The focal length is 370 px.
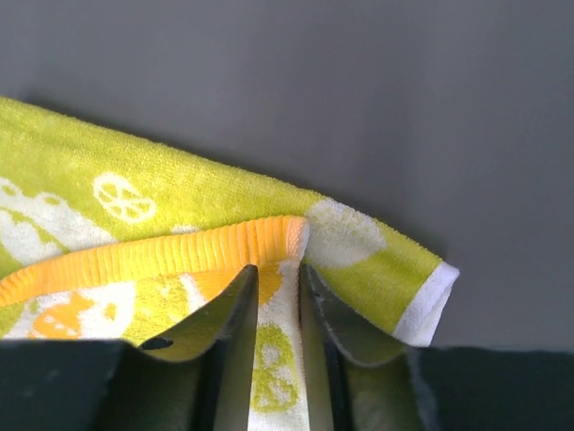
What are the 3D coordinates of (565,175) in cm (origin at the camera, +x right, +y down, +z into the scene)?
(9.5, -1.4, 12.4)

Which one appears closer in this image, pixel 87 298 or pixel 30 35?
pixel 87 298

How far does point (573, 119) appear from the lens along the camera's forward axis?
12.3 cm

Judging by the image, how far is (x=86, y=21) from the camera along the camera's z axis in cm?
18.7

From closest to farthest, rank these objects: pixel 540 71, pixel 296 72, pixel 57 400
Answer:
pixel 57 400 < pixel 540 71 < pixel 296 72

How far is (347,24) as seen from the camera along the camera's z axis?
146mm

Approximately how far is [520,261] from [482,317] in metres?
0.03

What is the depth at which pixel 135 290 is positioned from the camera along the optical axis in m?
0.16

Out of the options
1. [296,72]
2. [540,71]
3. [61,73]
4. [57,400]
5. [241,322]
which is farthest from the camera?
[61,73]

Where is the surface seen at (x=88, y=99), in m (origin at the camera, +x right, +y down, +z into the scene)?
(-0.102, -0.060, 0.189)

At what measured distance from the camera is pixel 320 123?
0.495 feet

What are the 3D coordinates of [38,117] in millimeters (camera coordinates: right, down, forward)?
(-115, -45, 169)

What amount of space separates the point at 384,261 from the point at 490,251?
0.126 ft

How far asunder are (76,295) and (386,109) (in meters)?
0.16

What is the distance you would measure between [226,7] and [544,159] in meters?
0.14

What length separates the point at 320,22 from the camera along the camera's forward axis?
149 millimetres

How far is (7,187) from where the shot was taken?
0.593 feet

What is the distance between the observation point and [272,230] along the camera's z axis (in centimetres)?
14.0

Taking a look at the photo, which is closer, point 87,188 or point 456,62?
point 456,62

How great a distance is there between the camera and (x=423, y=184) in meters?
0.14

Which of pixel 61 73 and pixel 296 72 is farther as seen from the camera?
pixel 61 73

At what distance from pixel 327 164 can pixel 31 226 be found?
15.0 cm

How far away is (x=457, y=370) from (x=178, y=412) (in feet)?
0.12
